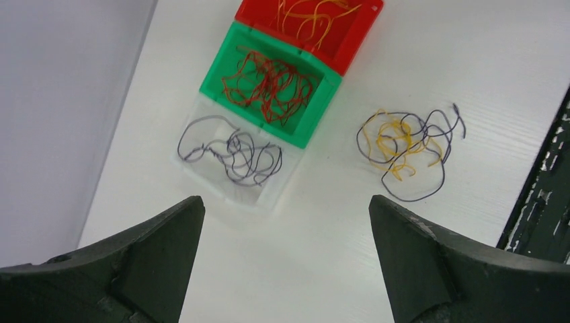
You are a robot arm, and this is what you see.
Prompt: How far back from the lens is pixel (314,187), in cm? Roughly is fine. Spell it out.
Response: Forty-six centimetres

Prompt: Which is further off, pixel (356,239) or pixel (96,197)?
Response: Pixel (96,197)

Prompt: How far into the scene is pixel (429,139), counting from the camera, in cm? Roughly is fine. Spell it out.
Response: Forty-one centimetres

